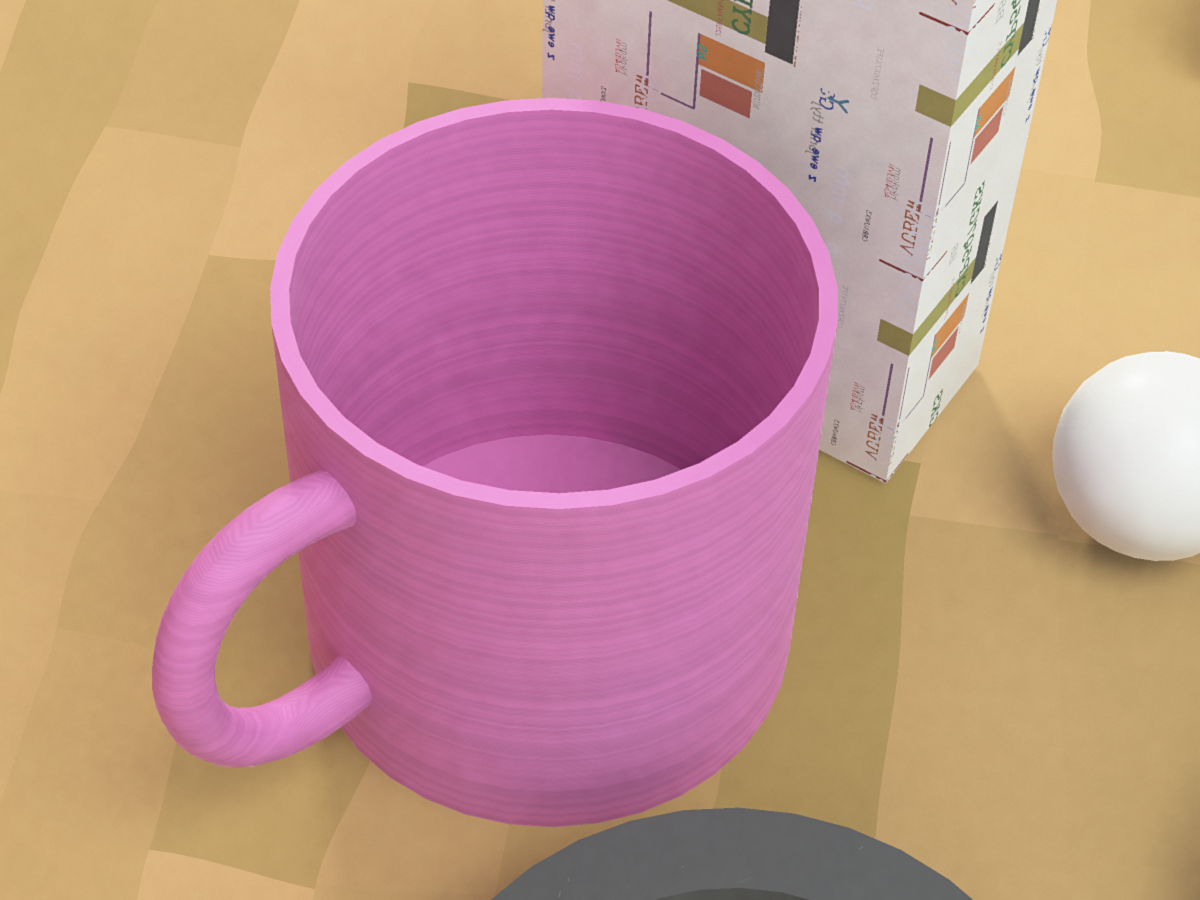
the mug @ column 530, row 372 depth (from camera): 46.1 cm.
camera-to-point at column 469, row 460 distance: 47.1 cm.
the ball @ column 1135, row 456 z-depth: 43.7 cm.
